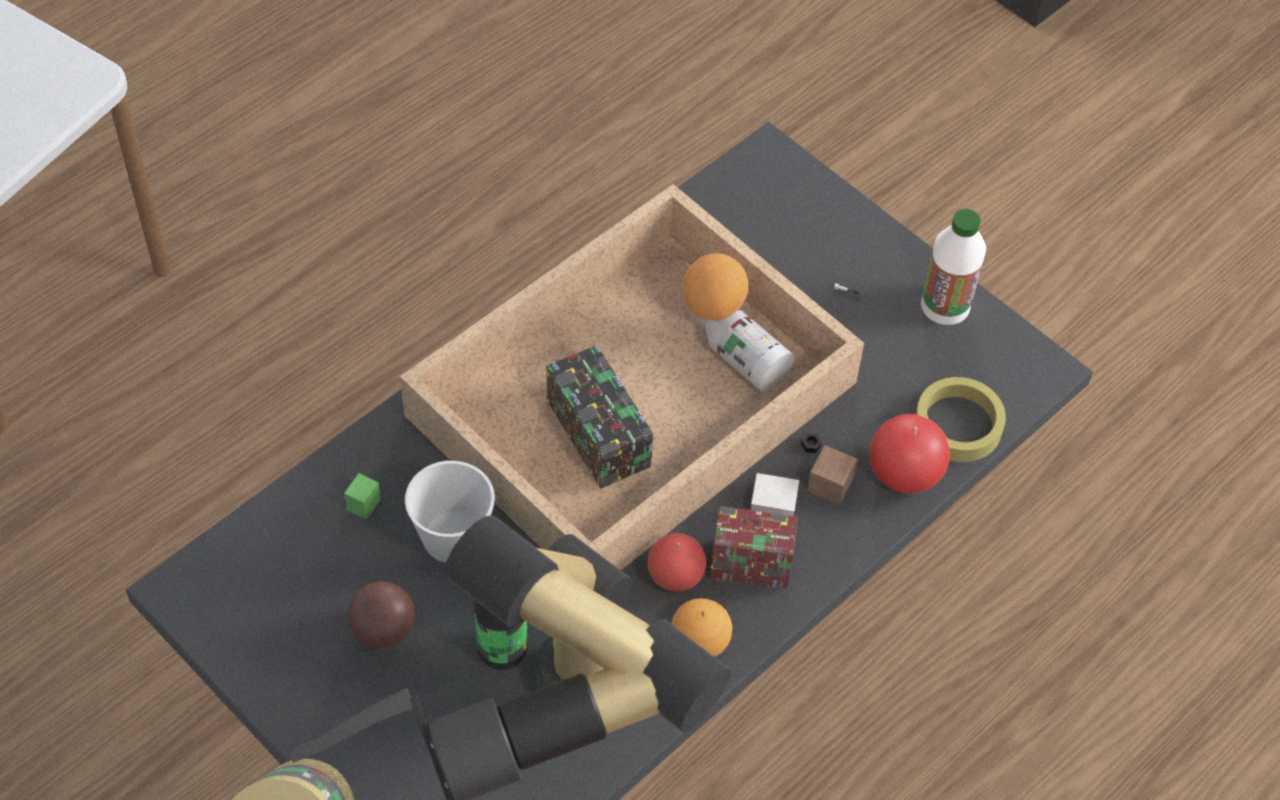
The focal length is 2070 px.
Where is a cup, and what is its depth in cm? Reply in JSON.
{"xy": [447, 504], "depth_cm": 218.1}
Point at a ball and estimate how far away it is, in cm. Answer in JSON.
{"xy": [381, 614], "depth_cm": 205.2}
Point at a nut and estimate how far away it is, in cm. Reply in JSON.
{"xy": [811, 447], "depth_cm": 224.1}
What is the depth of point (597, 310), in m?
2.346
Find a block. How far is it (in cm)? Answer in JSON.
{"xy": [774, 495], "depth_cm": 219.4}
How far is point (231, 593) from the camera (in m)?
2.131
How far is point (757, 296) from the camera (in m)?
2.334
